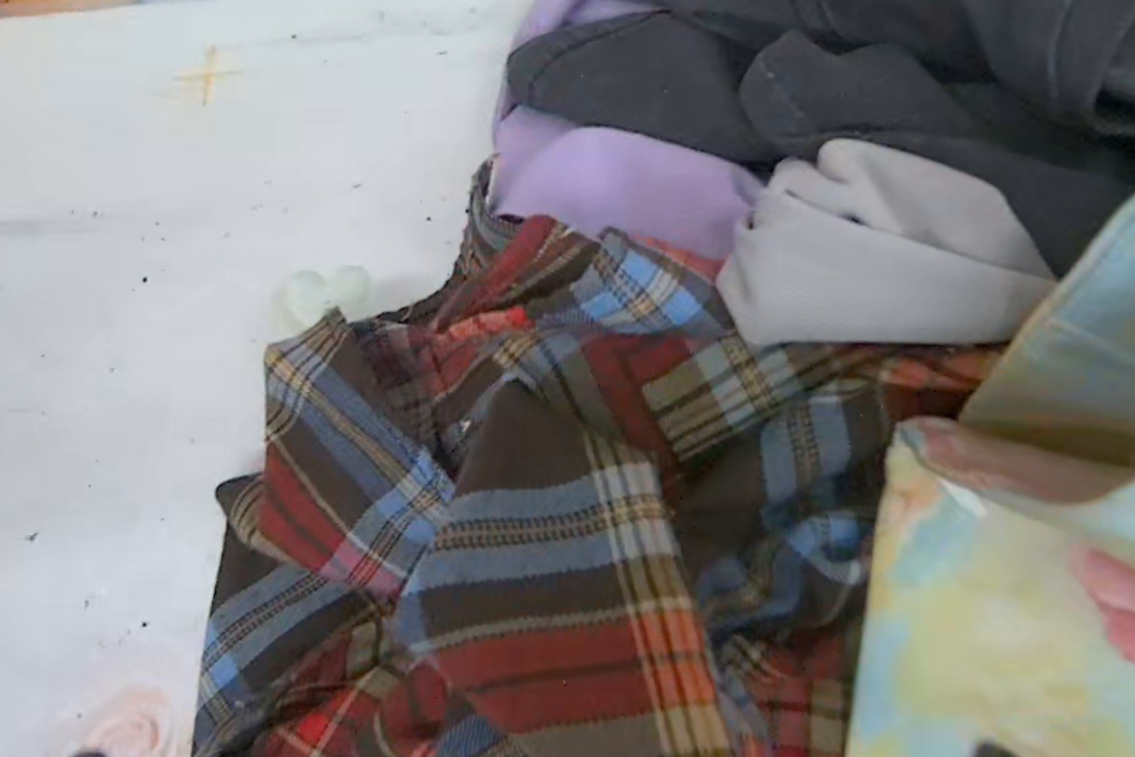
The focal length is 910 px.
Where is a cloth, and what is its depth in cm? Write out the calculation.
Location: (885, 248)
Endpoints: (735, 243), (1031, 240)
Apparent size = sqrt((1031 - 735)^2 + (243 - 240)^2) = 296 px
Real size: about 6.2 cm
Distance = focal length * real size / apparent size = 910 * 6.2 / 296 = 19.1 cm
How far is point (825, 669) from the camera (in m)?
0.213
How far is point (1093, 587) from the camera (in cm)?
20.1
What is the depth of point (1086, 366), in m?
0.168
